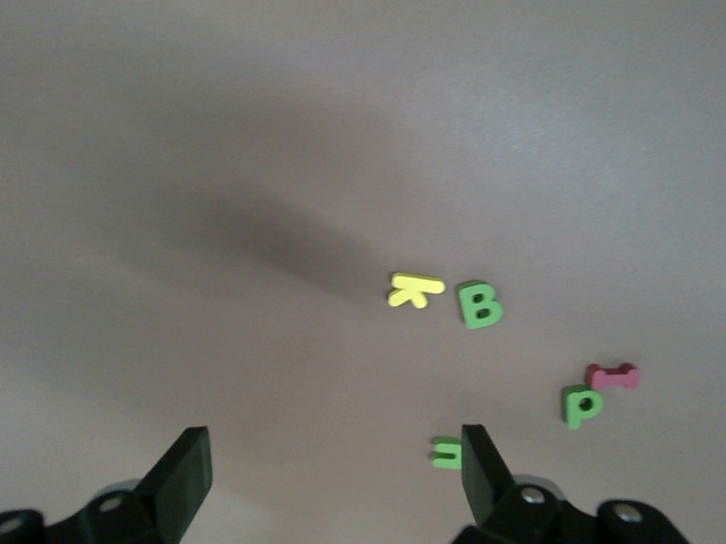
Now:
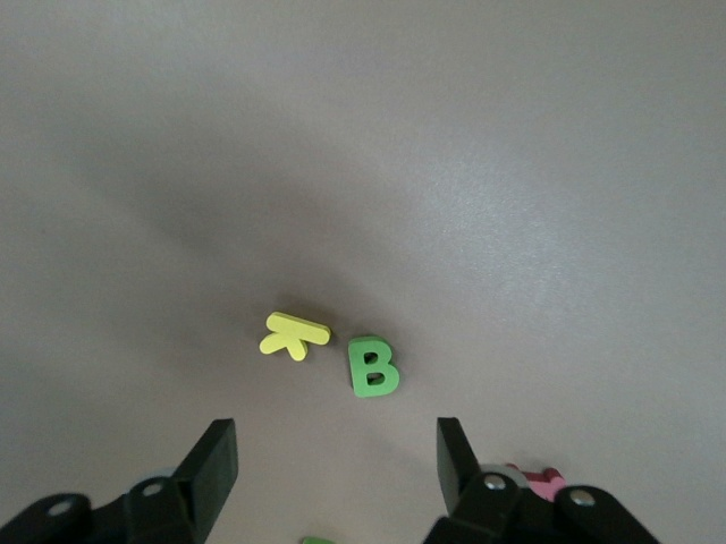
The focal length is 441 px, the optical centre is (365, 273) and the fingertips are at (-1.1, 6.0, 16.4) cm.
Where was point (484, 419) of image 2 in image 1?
[570, 332]
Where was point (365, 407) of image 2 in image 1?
[476, 336]
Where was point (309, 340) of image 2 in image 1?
[427, 291]
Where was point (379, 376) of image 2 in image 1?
[485, 311]
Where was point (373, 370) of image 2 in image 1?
[480, 307]
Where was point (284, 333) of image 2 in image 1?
[407, 289]
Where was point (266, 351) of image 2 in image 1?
[394, 305]
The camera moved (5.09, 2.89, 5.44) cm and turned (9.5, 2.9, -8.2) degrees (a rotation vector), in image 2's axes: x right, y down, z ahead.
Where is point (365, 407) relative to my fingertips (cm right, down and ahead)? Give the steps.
Same point in image 1: (476, 336)
Lens distortion: small
Corrected for the turn = (476, 336) rotated by (-9.5, -2.9, 8.2) degrees = (441, 426)
Parallax in x = 441 - 365 = 76 px
Pixels from centre = 441 - 365 = 76 px
Depth = (focal length * move right - pixels from centre * move ahead) / parallax = (441 * 5.09 - 76 * 5.44) / 76 = (2244.69 - 413.44) / 76 = 1831.25 / 76 = 24.1 cm
Right of the camera = (x - centre x) * depth / focal length = (365 - 365) * 24.1 / 441 = 0.0 cm
Down from the camera = (y - centre y) * depth / focal length = (407 - 273) * 24.1 / 441 = 7.3 cm
Offset = (right, down, depth) - fingertips = (0.0, 7.3, 24.1) - (-1.1, 6.0, 16.4) = (1.1, 1.3, 7.7) cm
Between the fingers? no
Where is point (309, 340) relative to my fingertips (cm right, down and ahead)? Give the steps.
Same point in image 1: (427, 291)
Lens distortion: small
Corrected for the turn = (427, 291) rotated by (-9.5, -2.9, 8.2) degrees = (397, 372)
Parallax in x = 397 - 309 = 88 px
Pixels from centre = 397 - 365 = 32 px
Depth = (focal length * move right - pixels from centre * move ahead) / parallax = (441 * 5.09 - 32 * 5.44) / 88 = (2244.69 - 174.08) / 88 = 2070.61 / 88 = 23.5 cm
Right of the camera = (x - centre x) * depth / focal length = (309 - 365) * 23.5 / 441 = -3.0 cm
Down from the camera = (y - centre y) * depth / focal length = (340 - 273) * 23.5 / 441 = 3.6 cm
Offset = (right, down, depth) - fingertips = (-3.0, 3.6, 23.5) - (-1.1, 6.0, 16.4) = (-1.9, -2.4, 7.1) cm
Between the fingers? no
